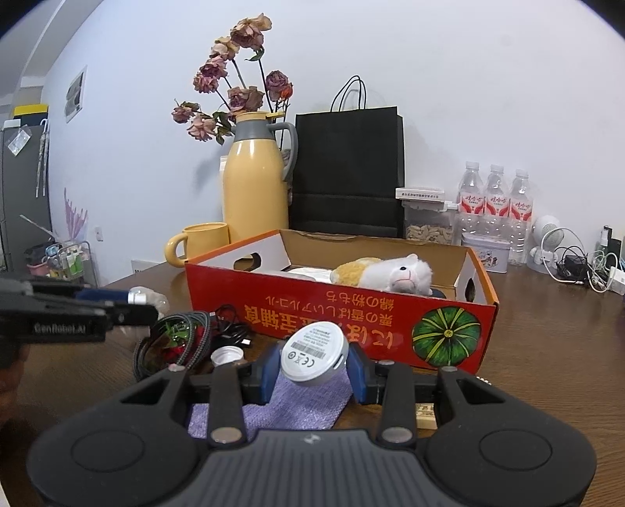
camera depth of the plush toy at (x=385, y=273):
11.8 in
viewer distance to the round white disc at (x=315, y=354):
5.3 in
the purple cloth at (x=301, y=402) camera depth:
7.7 in
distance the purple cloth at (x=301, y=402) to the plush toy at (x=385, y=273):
6.5 in
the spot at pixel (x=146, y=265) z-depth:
47.0 in
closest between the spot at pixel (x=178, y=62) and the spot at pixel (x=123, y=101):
the spot at pixel (x=178, y=62)
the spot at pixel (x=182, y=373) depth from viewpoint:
3.3 in
